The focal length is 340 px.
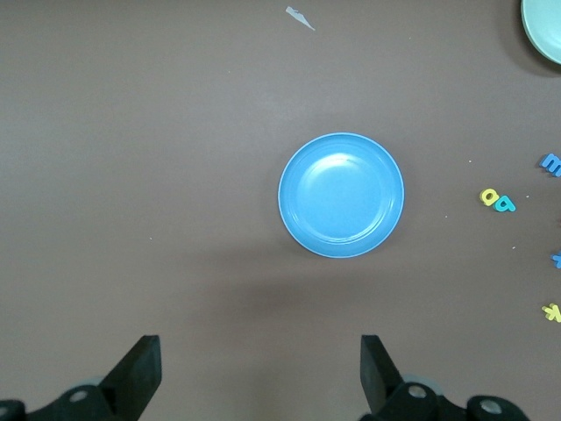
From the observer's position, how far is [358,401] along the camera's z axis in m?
0.604

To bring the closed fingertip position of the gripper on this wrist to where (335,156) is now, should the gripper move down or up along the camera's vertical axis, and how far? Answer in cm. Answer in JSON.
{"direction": "up", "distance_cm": 15.4}

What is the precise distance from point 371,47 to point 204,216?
377 mm

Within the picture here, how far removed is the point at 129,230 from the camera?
0.571m

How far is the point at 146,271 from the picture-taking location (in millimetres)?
580

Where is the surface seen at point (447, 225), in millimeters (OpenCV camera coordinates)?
(272, 19, 560)

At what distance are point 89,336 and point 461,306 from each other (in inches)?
25.65

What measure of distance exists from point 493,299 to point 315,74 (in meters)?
0.480

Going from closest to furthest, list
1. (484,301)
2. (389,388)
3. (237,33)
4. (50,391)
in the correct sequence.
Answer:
1. (389,388)
2. (237,33)
3. (484,301)
4. (50,391)

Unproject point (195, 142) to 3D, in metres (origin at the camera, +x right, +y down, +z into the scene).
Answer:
(-0.143, -0.116, 0.550)

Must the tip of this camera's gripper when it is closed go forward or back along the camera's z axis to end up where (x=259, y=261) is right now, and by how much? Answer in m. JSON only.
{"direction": "forward", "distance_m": 0.410}

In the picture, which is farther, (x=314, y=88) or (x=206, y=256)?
(x=206, y=256)

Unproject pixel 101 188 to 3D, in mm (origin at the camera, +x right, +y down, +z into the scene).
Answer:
(-303, -44, 563)

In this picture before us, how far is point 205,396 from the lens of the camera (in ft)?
1.999

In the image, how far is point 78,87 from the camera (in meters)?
0.542

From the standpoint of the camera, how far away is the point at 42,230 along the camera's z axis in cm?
57.4

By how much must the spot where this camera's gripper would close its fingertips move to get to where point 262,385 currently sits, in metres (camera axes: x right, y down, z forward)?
(-0.027, 0.243, 0.439)

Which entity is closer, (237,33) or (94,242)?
(237,33)

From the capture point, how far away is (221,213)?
0.565m

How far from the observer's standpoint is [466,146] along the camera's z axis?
21.36 inches

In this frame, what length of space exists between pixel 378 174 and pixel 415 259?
0.158m

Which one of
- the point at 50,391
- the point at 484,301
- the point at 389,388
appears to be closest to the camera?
the point at 389,388

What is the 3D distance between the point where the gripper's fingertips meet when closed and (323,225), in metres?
0.402

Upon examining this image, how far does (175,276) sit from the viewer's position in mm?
580

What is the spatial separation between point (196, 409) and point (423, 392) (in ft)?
2.053

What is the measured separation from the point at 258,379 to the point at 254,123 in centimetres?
44.4
